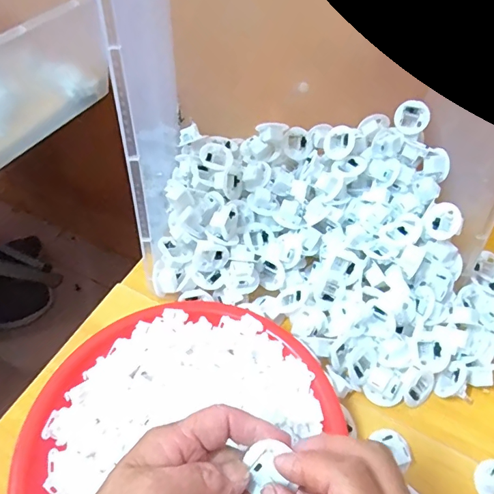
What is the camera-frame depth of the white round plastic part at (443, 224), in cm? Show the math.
Opposite edges: (423, 221), (463, 221)
True span across the view: about 3.6 cm
Span in the image = 463 - 423 = 40 px
Focal length: about 440 px
Depth = focal length * true span / span in the image = 440 * 3.6 / 40 = 39.6 cm
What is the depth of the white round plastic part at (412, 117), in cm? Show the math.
Opposite edges: (393, 118), (430, 117)
True span across the view: about 3.7 cm
Span in the image = sqrt((430 - 393)^2 + (118 - 117)^2) = 37 px
Depth = focal length * true span / span in the image = 440 * 3.7 / 37 = 44.0 cm
